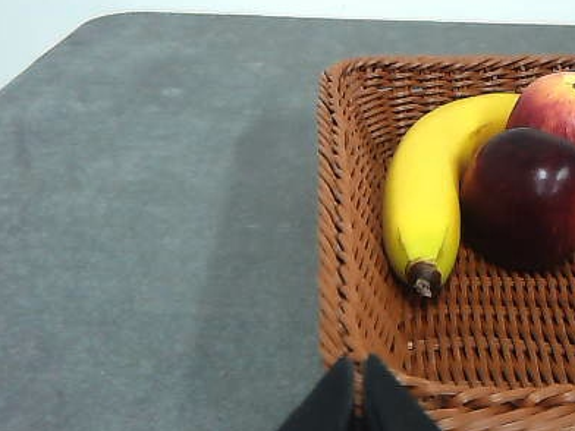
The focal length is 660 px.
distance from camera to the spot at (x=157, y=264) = 35cm
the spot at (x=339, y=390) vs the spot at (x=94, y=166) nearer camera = The spot at (x=339, y=390)
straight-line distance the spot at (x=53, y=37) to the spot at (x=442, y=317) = 61cm
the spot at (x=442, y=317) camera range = 29cm
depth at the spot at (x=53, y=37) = 76cm
